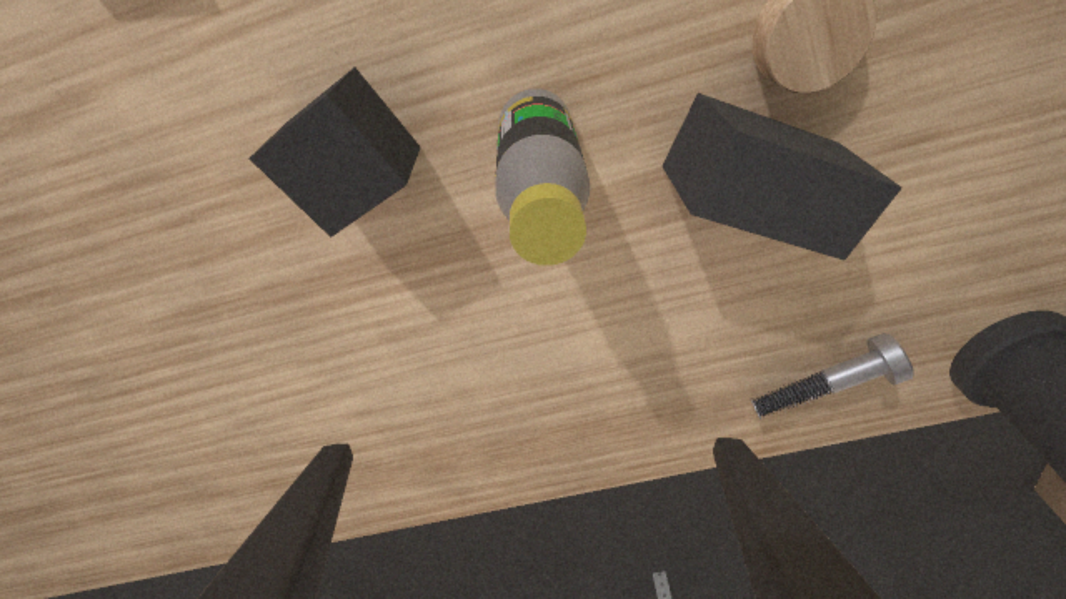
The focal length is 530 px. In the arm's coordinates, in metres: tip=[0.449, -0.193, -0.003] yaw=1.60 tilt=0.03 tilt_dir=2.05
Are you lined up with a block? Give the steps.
Block: at (340, 153)
Where the gripper would land: (524, 250)
Gap right in the image ≈ -0.088 m
Gap up in the image ≈ 0.015 m
Image right, in the arm's axes = (cos(yaw), sin(yaw)) = (cos(1.60), sin(1.60)) = (-0.029, 1.000)
Image up, in the arm's axes = (-sin(yaw), cos(yaw)) = (-1.000, -0.029)
Move = gap right * image right + gap up * image up = -0.088 * (-0.029, 1.000) + 0.015 * (-1.000, -0.029) = (-0.012, -0.088) m
Target = tip + move = (0.449, -0.193) + (-0.012, -0.088) = (0.437, -0.281) m
Length of the move = sqrt((-0.012)^2 + (-0.088)^2) = 0.089 m
Lined up (within 0.02 m)? 0.089 >= 0.02, so no
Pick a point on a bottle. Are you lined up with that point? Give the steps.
Bottle: at (542, 177)
Where the gripper would land: (524, 250)
Gap right in the image ≈ 0.008 m
Gap up in the image ≈ 0.022 m
Image right, in the arm's axes = (cos(yaw), sin(yaw)) = (cos(1.60), sin(1.60)) = (-0.029, 1.000)
Image up, in the arm's axes = (-sin(yaw), cos(yaw)) = (-1.000, -0.029)
Move = gap right * image right + gap up * image up = 0.008 * (-0.029, 1.000) + 0.022 * (-1.000, -0.029) = (-0.022, 0.007) m
Target = tip + move = (0.449, -0.193) + (-0.022, 0.007) = (0.427, -0.186) m
Length of the move = sqrt((-0.022)^2 + 0.007^2) = 0.023 m
Lined up (within 0.02 m)? 0.023 >= 0.02, so no
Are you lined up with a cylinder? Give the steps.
Cylinder: at (811, 40)
Where the gripper would land: (524, 250)
Gap right in the image ≈ 0.148 m
Gap up in the image ≈ 0.054 m
Image right, in the arm's axes = (cos(yaw), sin(yaw)) = (cos(1.60), sin(1.60)) = (-0.029, 1.000)
Image up, in the arm's axes = (-sin(yaw), cos(yaw)) = (-1.000, -0.029)
Move = gap right * image right + gap up * image up = 0.148 * (-0.029, 1.000) + 0.054 * (-1.000, -0.029) = (-0.058, 0.146) m
Target = tip + move = (0.449, -0.193) + (-0.058, 0.146) = (0.391, -0.047) m
Length of the move = sqrt((-0.058)^2 + 0.146^2) = 0.157 m
Lined up (within 0.02 m)? 0.157 >= 0.02, so no
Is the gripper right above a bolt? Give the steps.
Bolt: at (841, 376)
Where the gripper would land: (524, 250)
Gap right in the image ≈ 0.241 m
Gap up in the image ≈ -0.181 m
Image right, in the arm's axes = (cos(yaw), sin(yaw)) = (cos(1.60), sin(1.60)) = (-0.029, 1.000)
Image up, in the arm's axes = (-sin(yaw), cos(yaw)) = (-1.000, -0.029)
Move = gap right * image right + gap up * image up = 0.241 * (-0.029, 1.000) + (-0.181) * (-1.000, -0.029) = (0.174, 0.246) m
Target = tip + move = (0.449, -0.193) + (0.174, 0.246) = (0.623, 0.053) m
Length of the move = sqrt(0.174^2 + 0.246^2) = 0.301 m
Lined up (within 0.02 m)? 0.301 >= 0.02, so no
